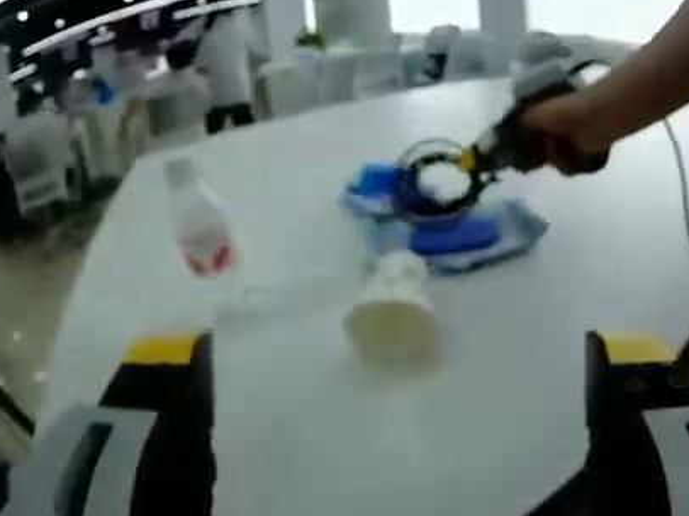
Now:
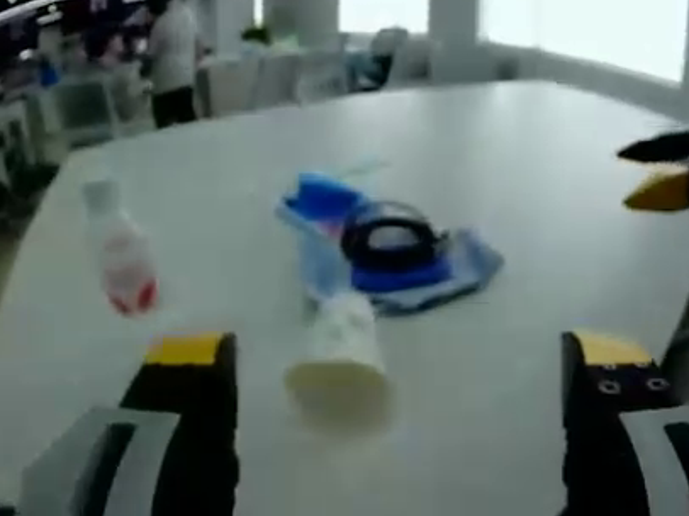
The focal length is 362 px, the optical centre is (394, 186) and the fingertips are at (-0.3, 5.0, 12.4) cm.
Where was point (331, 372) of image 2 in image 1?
[386, 311]
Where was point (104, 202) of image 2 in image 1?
[183, 176]
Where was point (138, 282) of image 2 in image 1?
[213, 245]
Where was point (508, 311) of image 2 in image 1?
[549, 274]
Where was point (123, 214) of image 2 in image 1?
[201, 185]
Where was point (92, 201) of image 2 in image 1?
[172, 177]
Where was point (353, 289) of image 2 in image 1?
[409, 251]
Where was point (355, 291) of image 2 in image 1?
[411, 252]
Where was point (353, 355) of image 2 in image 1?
[406, 296]
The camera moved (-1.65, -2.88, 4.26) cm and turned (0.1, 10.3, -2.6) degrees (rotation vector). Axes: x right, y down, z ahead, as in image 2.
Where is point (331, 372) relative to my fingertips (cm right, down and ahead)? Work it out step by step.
Match in image 1: (386, 311)
Lens distortion: too large to triangulate
Depth ~ 21.9 cm
Right of the camera ~ -4.2 cm
Down from the camera ~ 12.6 cm
Offset = (right, down, depth) - fingertips = (-4.2, 12.6, 21.9) - (-0.3, 5.0, 12.4) = (-3.9, 7.6, 9.5) cm
Between the fingers? no
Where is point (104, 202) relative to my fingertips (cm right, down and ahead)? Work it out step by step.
Match in image 1: (183, 176)
Lens distortion: too large to triangulate
Depth ~ 20.5 cm
Right of the camera ~ -21.7 cm
Down from the camera ~ 1.2 cm
Offset = (right, down, depth) - fingertips = (-21.7, 1.2, 20.5) - (-0.3, 5.0, 12.4) = (-21.4, -3.8, 8.1) cm
Between the fingers? no
